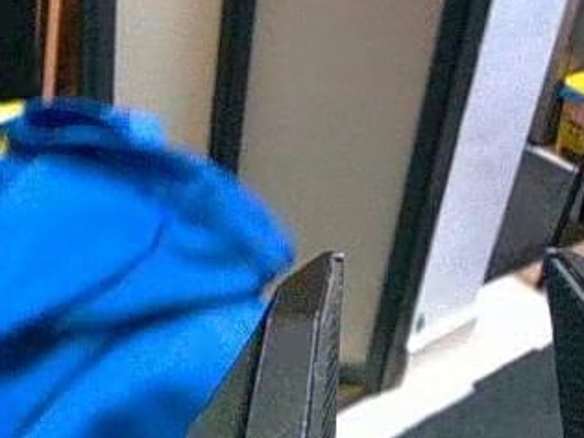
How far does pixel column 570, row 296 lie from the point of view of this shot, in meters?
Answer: Roughly 0.097m from the viewpoint.
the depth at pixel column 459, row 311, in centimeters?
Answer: 138.5cm or so.
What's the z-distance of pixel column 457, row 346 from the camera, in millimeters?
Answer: Its depth is about 1450mm.
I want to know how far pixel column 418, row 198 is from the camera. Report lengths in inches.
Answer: Around 45.9in.
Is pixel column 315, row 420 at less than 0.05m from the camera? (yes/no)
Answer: No.
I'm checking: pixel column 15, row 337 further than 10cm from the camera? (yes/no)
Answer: Yes.
